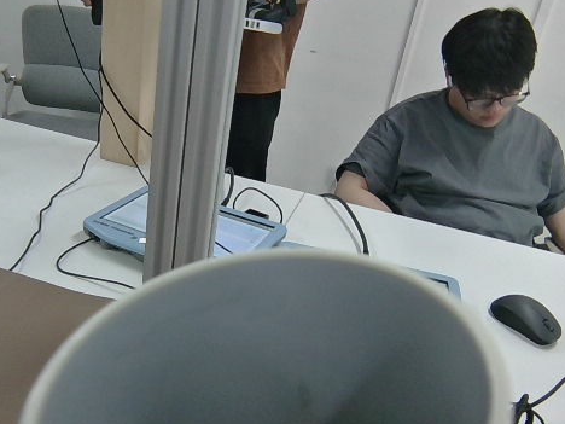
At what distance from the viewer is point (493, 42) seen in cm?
129.5

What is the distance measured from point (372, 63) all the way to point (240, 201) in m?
1.371

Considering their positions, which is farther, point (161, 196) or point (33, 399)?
point (161, 196)

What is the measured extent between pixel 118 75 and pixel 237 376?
1138 millimetres

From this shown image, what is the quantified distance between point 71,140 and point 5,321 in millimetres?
855

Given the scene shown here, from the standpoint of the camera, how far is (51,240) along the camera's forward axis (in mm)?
898

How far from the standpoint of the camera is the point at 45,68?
2.403m

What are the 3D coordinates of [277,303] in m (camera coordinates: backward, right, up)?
(-0.127, -0.001, -0.021)

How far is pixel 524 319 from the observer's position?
0.875 meters

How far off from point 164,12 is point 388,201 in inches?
42.58

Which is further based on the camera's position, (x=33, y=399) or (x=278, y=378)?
(x=278, y=378)

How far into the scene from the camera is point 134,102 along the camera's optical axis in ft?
3.892

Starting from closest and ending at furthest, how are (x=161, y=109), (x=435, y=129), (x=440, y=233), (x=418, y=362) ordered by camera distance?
(x=418, y=362) < (x=161, y=109) < (x=440, y=233) < (x=435, y=129)

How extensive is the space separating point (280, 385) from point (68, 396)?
55 millimetres

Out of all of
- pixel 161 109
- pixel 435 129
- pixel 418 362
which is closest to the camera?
pixel 418 362

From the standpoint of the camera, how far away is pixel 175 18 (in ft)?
1.443

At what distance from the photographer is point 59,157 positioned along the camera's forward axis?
1.220m

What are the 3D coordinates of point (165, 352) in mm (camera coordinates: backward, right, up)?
(-121, -26, -31)

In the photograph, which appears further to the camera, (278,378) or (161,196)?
(161,196)

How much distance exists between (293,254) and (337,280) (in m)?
0.011

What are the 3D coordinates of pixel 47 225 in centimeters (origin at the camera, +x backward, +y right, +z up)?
(-94.1, -40.6, -2.3)

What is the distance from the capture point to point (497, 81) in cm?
130.5

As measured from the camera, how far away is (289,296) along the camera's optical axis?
0.126 metres
